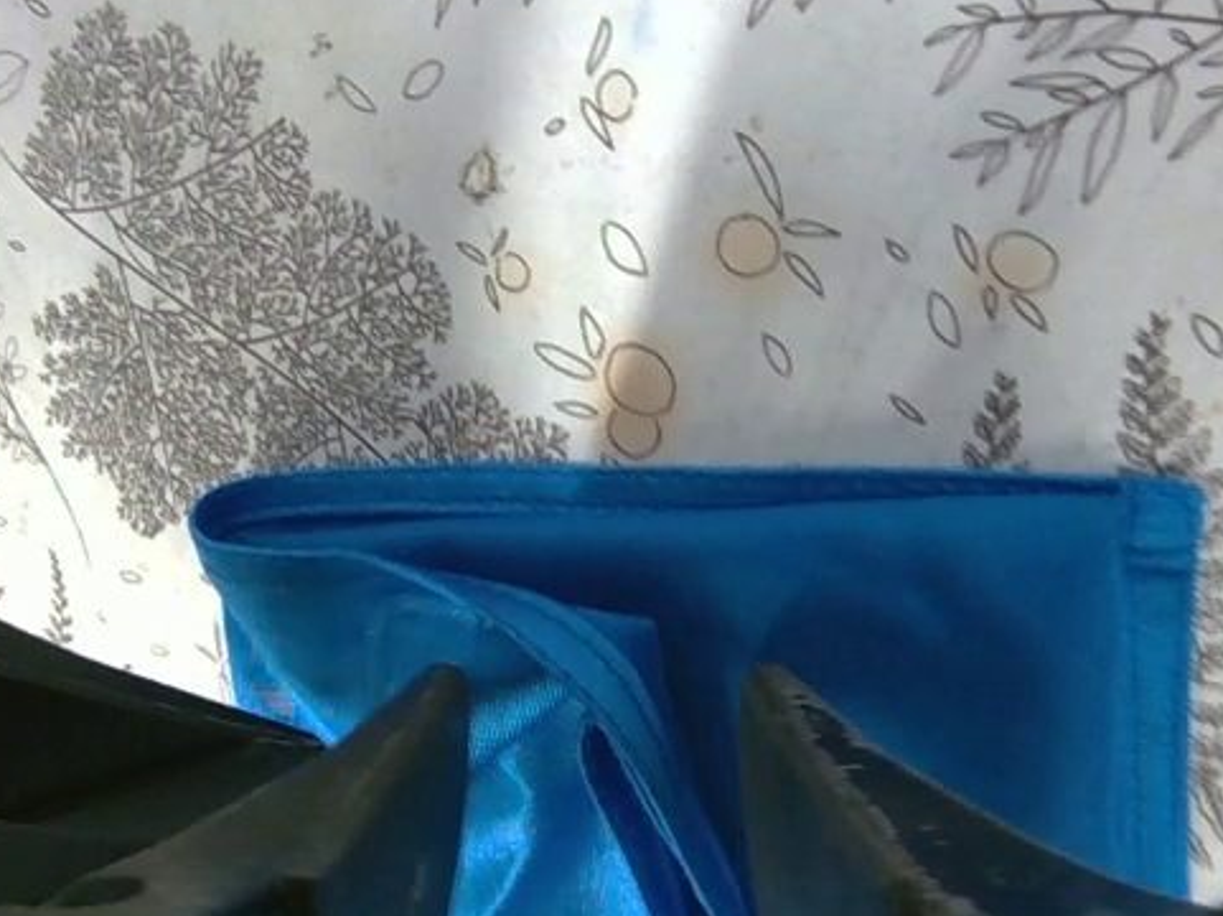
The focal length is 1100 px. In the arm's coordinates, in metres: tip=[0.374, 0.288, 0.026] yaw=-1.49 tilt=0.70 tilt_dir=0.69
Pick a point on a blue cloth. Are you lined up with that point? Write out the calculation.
Blue cloth: at (967, 601)
Where the gripper would land if it went straight down: (602, 687)
Error right in the picture ≈ 0.044 m
Error up in the picture ≈ 0.015 m
Picture right, in the arm's axes = (cos(yaw), sin(yaw)) = (cos(-1.49), sin(-1.49)) = (0.081, -0.997)
Picture up, in the arm's axes = (-sin(yaw), cos(yaw)) = (0.997, 0.081)
Move = error right * picture right + error up * picture up = 0.044 * (0.081, -0.997) + 0.015 * (0.997, 0.081) = (0.019, -0.043) m
Target = tip + move = (0.374, 0.288) + (0.019, -0.043) = (0.393, 0.245) m
Length of the move = sqrt(0.019^2 + (-0.043)^2) = 0.047 m
Lined up (within 0.02 m)? 0.047 >= 0.02, so no
